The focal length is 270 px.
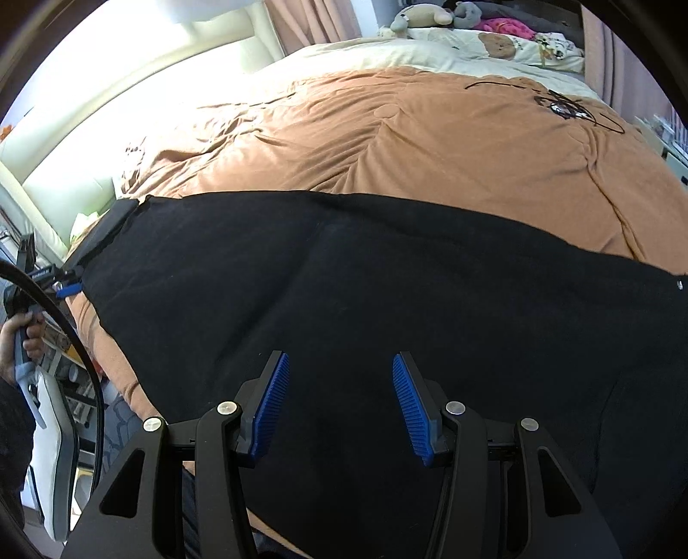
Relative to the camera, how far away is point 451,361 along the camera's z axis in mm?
149

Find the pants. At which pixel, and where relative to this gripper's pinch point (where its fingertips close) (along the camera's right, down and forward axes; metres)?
(365, 293), offset (0.014, -0.039, 0.063)

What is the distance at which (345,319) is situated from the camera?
0.602 ft

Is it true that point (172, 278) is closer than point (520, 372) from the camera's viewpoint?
No

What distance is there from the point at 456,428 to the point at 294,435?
99 millimetres

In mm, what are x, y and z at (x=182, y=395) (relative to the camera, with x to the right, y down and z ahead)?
(-115, 70, 166)

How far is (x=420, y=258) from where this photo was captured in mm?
203

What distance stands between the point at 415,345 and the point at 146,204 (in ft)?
1.786

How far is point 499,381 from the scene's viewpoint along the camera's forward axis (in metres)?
0.134

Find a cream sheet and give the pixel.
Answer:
(409, 53)

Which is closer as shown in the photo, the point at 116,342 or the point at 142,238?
the point at 116,342

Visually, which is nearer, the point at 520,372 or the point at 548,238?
the point at 520,372

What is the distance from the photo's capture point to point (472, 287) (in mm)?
178

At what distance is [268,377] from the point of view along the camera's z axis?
95 mm

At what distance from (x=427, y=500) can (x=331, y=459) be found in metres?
0.055

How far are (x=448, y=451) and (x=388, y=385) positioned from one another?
87 millimetres

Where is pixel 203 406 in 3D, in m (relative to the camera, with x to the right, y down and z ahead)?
(-0.093, 0.073, 0.157)

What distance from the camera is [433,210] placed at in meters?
0.231

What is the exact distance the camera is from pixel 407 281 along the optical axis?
7.55 inches
